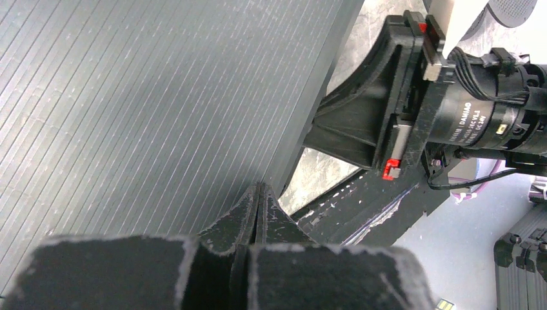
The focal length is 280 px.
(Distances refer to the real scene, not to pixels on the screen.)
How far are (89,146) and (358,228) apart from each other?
301mm

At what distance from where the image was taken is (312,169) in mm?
298

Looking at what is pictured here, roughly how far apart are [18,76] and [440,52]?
203mm

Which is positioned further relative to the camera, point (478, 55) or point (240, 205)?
point (478, 55)

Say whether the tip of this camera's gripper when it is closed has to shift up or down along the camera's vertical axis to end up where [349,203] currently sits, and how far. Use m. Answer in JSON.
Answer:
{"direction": "down", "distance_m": 0.038}

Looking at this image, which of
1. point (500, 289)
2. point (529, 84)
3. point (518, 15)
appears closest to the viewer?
point (529, 84)

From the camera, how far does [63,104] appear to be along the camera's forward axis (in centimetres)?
12.2

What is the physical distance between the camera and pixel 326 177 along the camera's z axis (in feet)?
1.013

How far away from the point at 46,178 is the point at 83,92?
0.134 feet

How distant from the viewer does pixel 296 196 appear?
11.44 inches

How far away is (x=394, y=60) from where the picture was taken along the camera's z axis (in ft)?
0.549

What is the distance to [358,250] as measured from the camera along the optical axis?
3.3 cm

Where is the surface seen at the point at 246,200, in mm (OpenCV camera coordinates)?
(-11, 18, 113)

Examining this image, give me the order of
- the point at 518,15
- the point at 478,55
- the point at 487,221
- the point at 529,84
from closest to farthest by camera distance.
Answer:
the point at 529,84, the point at 518,15, the point at 478,55, the point at 487,221

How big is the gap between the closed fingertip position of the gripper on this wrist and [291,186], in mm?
141

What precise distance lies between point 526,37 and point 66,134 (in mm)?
742

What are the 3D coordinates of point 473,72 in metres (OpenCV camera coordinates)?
(0.122, -0.052, 0.168)

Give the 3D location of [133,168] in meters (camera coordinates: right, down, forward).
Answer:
(-0.068, 0.006, 0.136)

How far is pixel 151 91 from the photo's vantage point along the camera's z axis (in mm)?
137

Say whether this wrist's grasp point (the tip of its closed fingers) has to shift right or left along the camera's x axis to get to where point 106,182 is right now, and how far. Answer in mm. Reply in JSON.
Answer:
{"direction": "left", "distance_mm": 73}

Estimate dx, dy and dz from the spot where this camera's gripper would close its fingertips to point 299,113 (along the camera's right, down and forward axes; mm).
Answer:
(22, -43, 21)

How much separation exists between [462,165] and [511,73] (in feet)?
1.113

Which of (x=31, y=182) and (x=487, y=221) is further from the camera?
(x=487, y=221)

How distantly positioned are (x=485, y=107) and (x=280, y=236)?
0.162 metres

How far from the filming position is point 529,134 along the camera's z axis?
0.546 ft

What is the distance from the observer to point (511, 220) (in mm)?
574

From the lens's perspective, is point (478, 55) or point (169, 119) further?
point (478, 55)
